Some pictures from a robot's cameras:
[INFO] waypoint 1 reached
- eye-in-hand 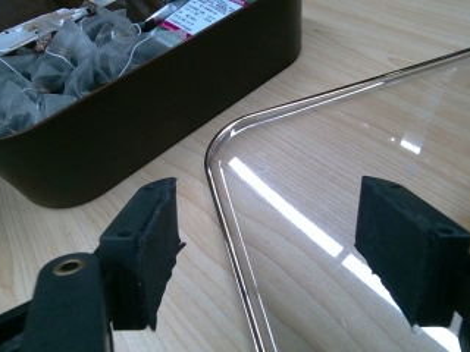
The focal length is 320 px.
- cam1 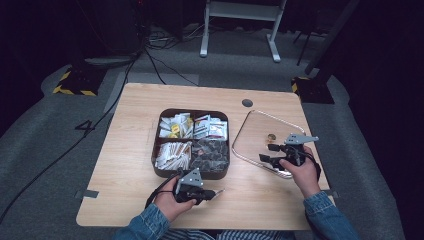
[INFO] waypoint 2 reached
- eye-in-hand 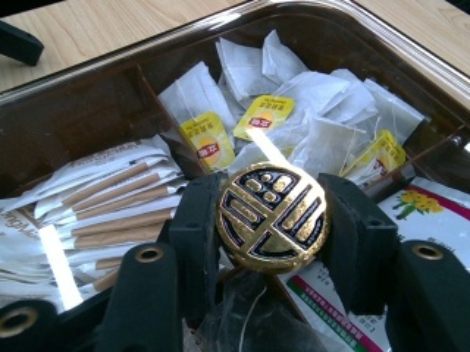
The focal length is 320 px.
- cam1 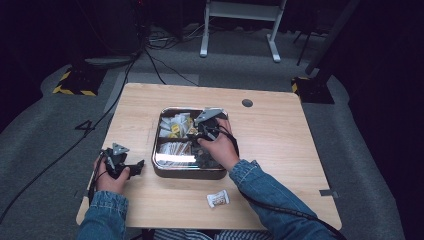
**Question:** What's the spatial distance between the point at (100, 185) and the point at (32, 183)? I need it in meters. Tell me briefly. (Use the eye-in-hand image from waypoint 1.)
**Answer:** 0.036 metres

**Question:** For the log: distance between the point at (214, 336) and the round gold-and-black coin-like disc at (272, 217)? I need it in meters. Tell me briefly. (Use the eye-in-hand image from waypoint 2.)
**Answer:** 0.051 metres

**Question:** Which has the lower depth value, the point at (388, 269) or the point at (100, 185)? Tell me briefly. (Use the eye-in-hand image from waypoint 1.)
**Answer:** The point at (388, 269) is closest.

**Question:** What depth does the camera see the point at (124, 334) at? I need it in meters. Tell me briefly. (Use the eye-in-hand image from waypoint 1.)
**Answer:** Approximately 0.147 metres.

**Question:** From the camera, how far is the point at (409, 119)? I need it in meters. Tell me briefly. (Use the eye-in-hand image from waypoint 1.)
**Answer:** About 0.204 metres.

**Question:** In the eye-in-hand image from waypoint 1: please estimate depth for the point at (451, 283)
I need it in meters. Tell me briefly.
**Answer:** The point at (451, 283) sits about 0.067 metres away.

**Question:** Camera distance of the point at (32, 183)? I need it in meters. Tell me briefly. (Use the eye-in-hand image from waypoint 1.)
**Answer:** Looks like 0.183 metres.

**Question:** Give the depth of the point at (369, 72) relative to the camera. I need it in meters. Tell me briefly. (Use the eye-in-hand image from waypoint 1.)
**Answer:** 0.239 metres, roughly.

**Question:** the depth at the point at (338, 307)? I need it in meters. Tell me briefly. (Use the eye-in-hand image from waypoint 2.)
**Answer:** Close to 0.131 metres.

